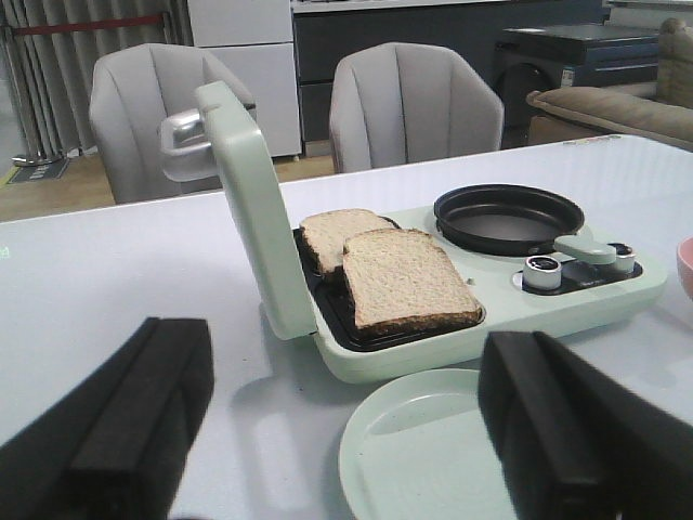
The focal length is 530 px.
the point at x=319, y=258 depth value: 53.4 cm
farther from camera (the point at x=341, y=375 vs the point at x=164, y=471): The point at x=341, y=375
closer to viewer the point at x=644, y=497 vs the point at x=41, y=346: The point at x=644, y=497
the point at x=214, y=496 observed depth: 38.0 cm
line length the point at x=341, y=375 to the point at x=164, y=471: 35.9 cm
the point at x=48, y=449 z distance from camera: 7.0 cm
